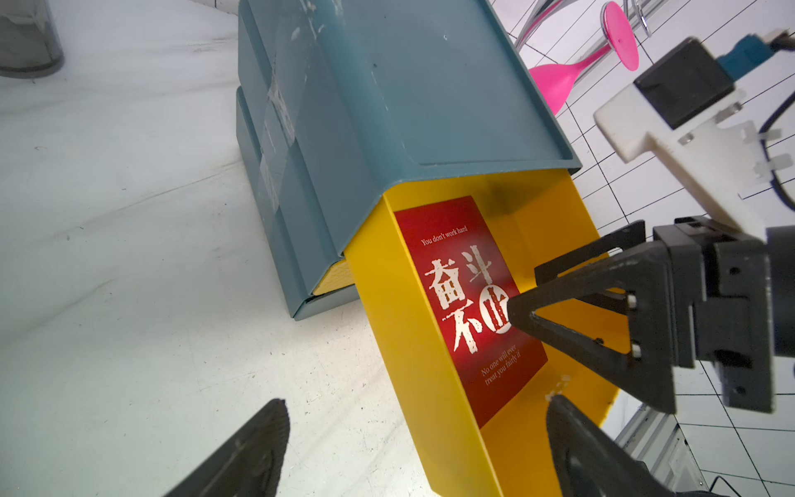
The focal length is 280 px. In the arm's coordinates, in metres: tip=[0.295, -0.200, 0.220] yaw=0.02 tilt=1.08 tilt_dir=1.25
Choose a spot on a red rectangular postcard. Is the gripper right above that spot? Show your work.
Red rectangular postcard: at (498, 356)
Spot straight below the gripper: (288, 411)
Error right in the picture: about 0.104 m
Error up in the picture: about 0.032 m
Picture right, in the arm's axes = (cos(yaw), sin(yaw)) = (cos(0.02), sin(0.02)) = (1.000, 0.020)
Picture up, in the arm's axes = (-sin(yaw), cos(yaw)) = (-0.020, 1.000)
Move = error right * picture right + error up * picture up = 0.104 * (1.000, 0.020) + 0.032 * (-0.020, 1.000) = (0.103, 0.034) m
New position = tip + move = (0.295, -0.200) + (0.103, 0.034) = (0.398, -0.166) m
Length of the move = sqrt(0.103^2 + 0.034^2) = 0.108 m
Lined up (within 0.02 m)? 0.108 >= 0.02, so no
